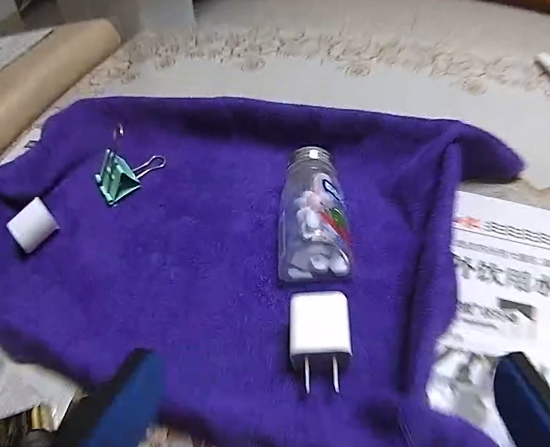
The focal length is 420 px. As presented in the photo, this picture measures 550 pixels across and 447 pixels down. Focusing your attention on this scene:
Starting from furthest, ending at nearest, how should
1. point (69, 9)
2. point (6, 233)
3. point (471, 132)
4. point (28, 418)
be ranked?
point (69, 9) → point (6, 233) → point (471, 132) → point (28, 418)

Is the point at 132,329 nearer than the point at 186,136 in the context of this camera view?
Yes

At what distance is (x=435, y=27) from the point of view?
141.9 cm

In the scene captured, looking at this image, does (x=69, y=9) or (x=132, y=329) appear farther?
(x=69, y=9)

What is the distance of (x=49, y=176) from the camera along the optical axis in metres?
0.323

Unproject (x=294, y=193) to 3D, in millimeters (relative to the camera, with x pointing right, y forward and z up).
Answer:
(11, 239, 17)

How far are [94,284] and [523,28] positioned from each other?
1804 mm

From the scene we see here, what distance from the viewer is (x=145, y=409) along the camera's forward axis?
0.309 feet

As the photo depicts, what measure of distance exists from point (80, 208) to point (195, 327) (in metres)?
0.152

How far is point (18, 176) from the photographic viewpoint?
11.90 inches

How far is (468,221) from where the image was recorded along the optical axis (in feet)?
0.808

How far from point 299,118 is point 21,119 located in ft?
1.155

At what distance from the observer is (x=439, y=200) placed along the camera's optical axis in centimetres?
21.6

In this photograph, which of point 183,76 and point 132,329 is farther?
point 183,76

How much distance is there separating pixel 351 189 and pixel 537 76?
0.888 feet

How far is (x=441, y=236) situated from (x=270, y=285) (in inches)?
3.77

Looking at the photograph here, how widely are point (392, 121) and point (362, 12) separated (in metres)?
1.563

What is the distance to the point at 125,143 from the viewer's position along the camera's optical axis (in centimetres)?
34.6

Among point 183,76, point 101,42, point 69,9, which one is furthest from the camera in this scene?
point 69,9

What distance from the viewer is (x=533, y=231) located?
0.232 m

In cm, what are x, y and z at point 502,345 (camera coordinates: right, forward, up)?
(11.6, 18.8, -6.3)

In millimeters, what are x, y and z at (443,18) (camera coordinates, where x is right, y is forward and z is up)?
(658, 1472, 844)

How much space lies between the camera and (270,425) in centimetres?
14.9
